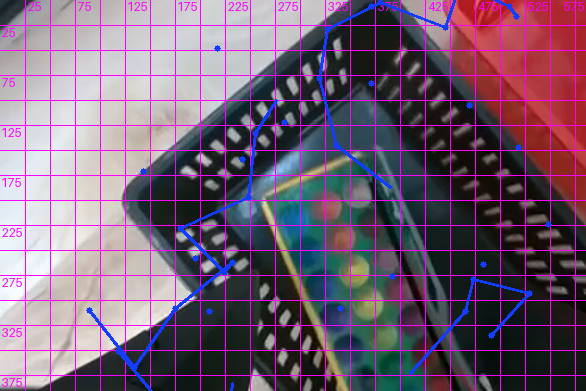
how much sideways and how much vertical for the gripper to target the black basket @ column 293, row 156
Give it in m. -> 0.024 m left, 0.004 m up
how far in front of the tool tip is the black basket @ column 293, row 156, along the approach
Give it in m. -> 0.108 m
